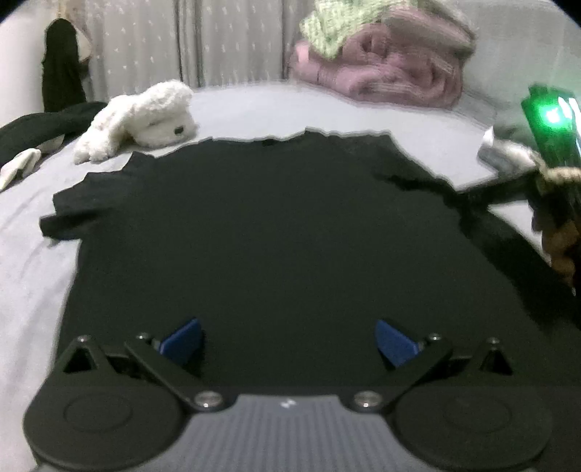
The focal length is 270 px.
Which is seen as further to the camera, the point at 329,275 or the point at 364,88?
the point at 364,88

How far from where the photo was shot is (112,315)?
14.7 cm

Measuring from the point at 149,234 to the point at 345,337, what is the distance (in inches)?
7.02

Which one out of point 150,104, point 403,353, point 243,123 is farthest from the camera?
point 243,123

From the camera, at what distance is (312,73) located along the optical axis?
96.9 cm

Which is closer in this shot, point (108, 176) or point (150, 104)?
point (108, 176)

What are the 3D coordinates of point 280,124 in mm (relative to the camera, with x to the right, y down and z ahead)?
(-15, -254, 484)

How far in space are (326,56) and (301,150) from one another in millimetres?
754

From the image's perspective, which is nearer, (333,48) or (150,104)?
(150,104)

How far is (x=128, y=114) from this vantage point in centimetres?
35.9

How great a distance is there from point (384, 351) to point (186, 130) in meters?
0.478

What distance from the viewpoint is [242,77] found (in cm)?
190.2

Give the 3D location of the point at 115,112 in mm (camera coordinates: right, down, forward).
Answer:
(-357, -296, 419)

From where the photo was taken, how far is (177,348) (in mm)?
104

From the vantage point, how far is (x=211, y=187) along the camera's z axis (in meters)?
0.272

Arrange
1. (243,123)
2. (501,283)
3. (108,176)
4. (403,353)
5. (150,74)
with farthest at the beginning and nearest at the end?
(150,74) → (243,123) → (108,176) → (501,283) → (403,353)

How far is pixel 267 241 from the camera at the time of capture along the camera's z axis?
204mm

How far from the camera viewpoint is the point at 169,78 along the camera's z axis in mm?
1730

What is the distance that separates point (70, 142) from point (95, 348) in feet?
2.972

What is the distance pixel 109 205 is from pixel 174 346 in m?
0.231

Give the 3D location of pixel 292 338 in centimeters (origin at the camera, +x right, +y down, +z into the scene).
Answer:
(0.2, 4.4, 14.2)

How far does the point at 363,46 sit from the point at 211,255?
908 mm

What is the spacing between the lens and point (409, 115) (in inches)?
25.03
